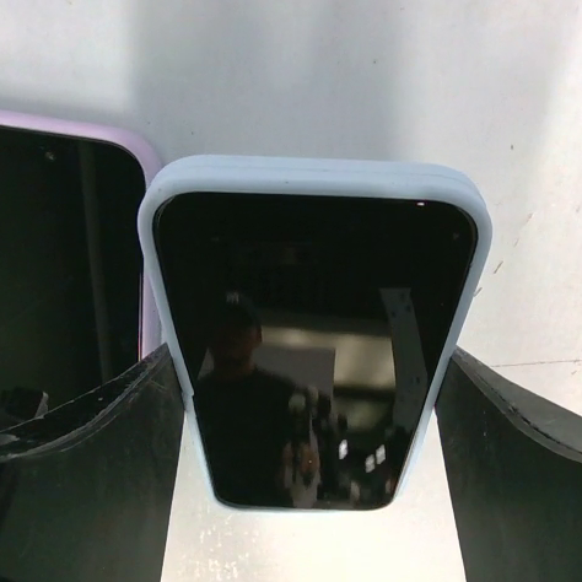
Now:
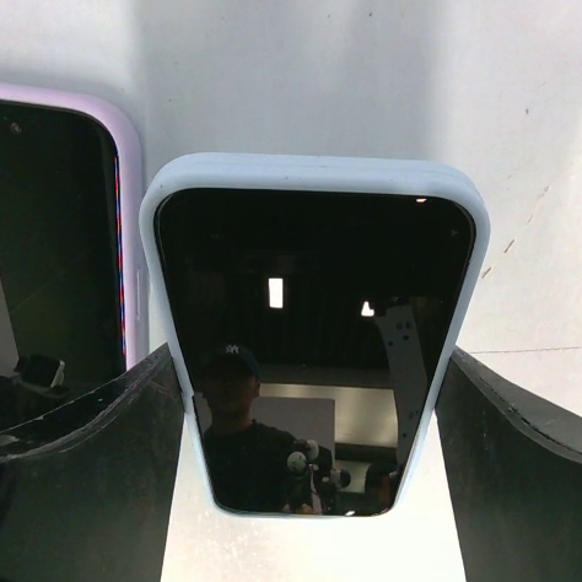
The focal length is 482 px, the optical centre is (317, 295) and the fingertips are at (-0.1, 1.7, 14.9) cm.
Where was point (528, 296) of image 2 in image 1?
[516, 313]
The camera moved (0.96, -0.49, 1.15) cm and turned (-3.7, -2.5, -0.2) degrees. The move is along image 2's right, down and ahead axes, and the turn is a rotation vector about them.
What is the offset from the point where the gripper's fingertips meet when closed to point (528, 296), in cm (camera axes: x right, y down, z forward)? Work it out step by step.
Same point in image 1: (516, 313)
Lens distortion: small
With the camera's turn undone = (516, 313) rotated by (3.7, 2.5, 0.2) degrees = (541, 283)
Parallax in x = 541 - 528 = 13 px
Pixels from centre = 541 - 317 = 224 px
Depth = (focal length × move right - pixels from centre × move ahead) / parallax = (482 × 0.96 - 224 × 1.15) / 13 = (462.72 - 257.6) / 13 = 205.12 / 13 = 15.8 cm
Right of the camera = (x - centre x) × depth / focal length = (528 - 317) × 15.8 / 482 = 6.9 cm
Down from the camera = (y - centre y) × depth / focal length = (296 - 295) × 15.8 / 482 = 0.0 cm
From the fingertips = (right, down, depth) - fingertips = (6.9, 0.0, 15.8) - (-0.1, 1.7, 14.9) = (7.0, -1.7, 0.9) cm
Between the fingers? no
